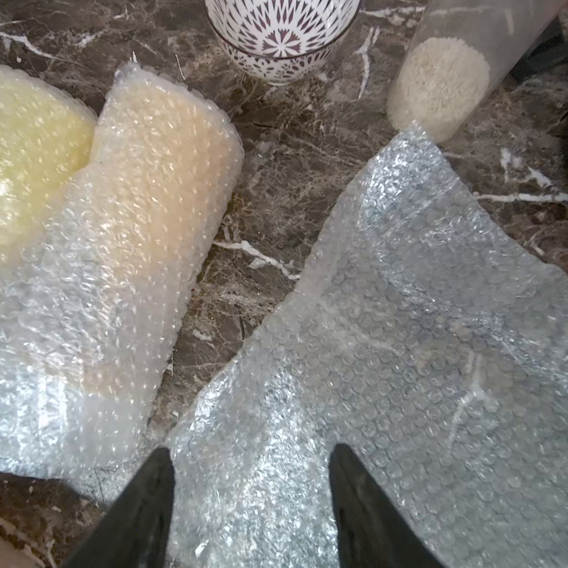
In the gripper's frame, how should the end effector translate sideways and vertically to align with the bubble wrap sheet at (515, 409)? right by 0.179 m / down by 0.080 m
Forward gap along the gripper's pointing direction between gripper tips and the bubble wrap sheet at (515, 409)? approx. 0.096 m
